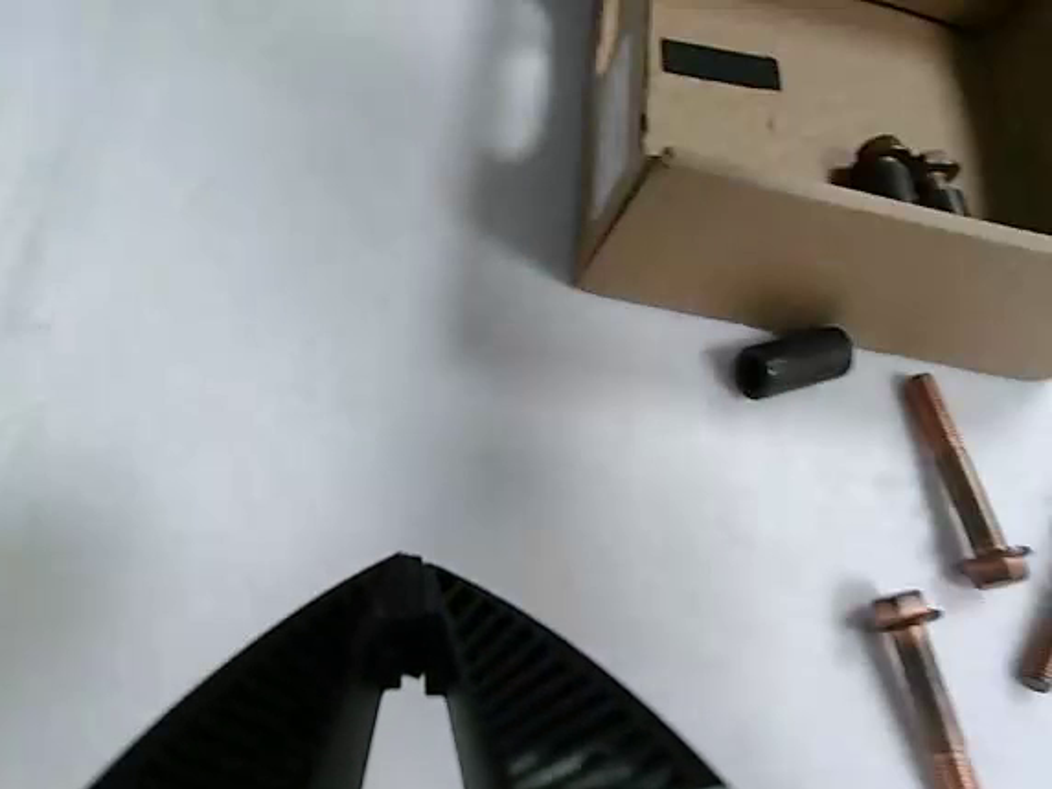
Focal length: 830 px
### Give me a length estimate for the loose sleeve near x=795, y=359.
Roughly 3.9cm at its longest.

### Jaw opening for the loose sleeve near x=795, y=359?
My estimate is 1.9cm.

